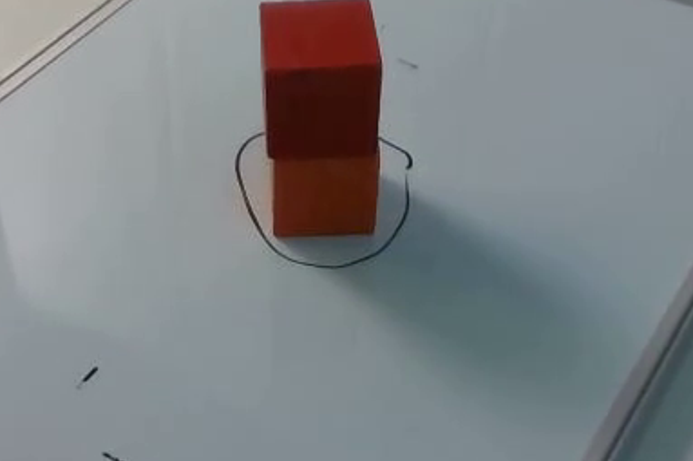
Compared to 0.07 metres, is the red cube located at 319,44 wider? No
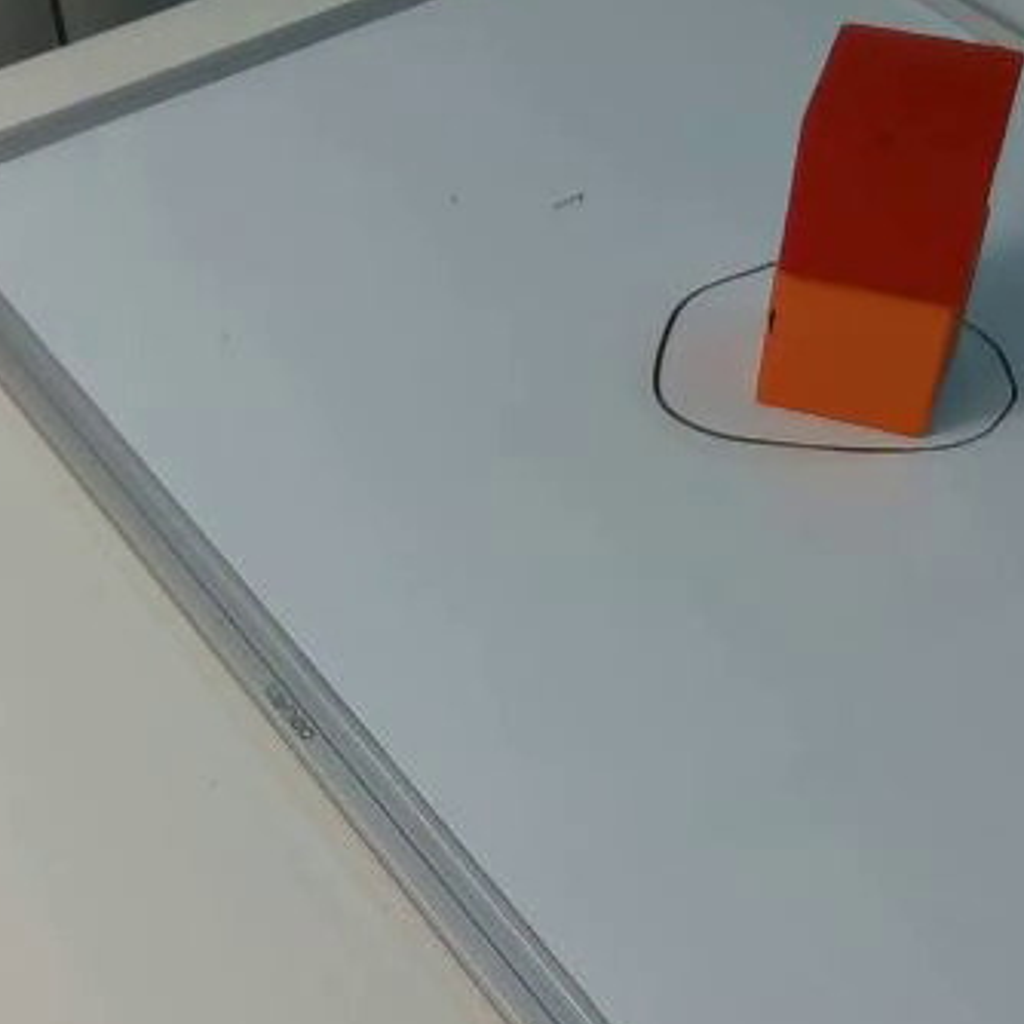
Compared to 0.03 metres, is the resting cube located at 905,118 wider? Yes
